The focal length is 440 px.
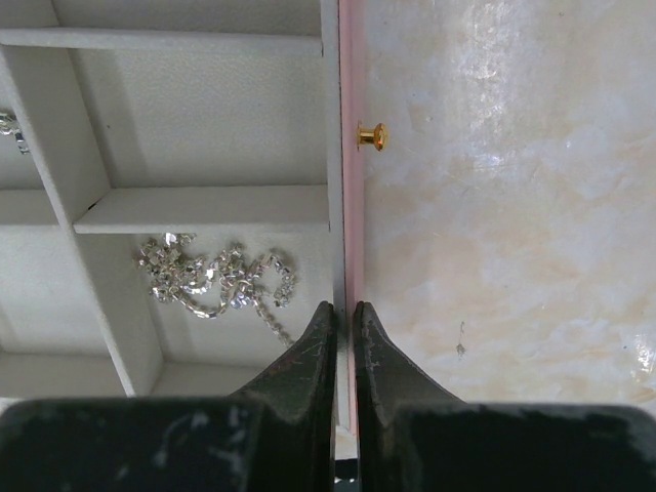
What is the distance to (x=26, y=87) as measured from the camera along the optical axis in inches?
5.58

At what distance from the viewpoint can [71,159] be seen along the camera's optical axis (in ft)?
0.53

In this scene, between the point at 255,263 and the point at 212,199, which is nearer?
the point at 212,199

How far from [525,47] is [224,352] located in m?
0.18

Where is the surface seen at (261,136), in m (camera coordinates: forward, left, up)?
(0.163, 0.024, 0.040)

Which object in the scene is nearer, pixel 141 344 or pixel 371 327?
pixel 371 327

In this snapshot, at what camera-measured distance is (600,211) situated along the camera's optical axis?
16.0cm

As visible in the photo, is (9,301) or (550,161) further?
(9,301)

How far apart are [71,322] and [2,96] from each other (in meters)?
0.11

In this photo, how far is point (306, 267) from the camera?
0.19 m

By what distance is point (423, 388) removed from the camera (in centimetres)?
7.7

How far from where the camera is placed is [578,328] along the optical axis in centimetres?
19.3

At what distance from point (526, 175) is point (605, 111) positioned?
0.03 metres

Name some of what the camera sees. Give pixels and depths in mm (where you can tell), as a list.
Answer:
- silvery chain [217,280]
- gold knob [369,134]: 141 mm

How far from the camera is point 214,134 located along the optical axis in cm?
16.5

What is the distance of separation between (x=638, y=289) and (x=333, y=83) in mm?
157

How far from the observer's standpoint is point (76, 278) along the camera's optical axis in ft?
0.69

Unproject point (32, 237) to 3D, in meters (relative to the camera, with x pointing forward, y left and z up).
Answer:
(0.198, 0.126, 0.004)
